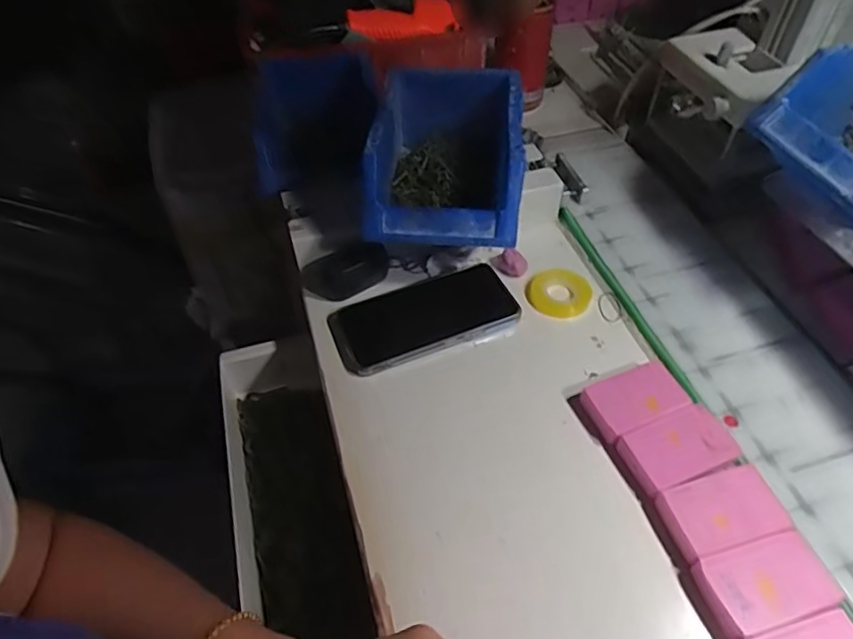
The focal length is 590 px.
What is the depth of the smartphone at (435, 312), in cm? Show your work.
Edges: (336, 347), (509, 290)
Actual size across the line of sight ≈ 15.4 cm
Apparent size = √((509 − 336)² + (347 − 290)²) = 182 px
Distance from the camera = focal length × actual size / apparent size = 590 × 15.4 / 182 = 49.9 cm
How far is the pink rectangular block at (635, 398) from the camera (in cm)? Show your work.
Edges: (591, 421), (675, 379)
Actual size across the line of sight ≈ 6.9 cm
Apparent size = √((675 − 591)² + (421 − 379)²) = 94 px
Distance from the camera = focal length × actual size / apparent size = 590 × 6.9 / 94 = 43.3 cm
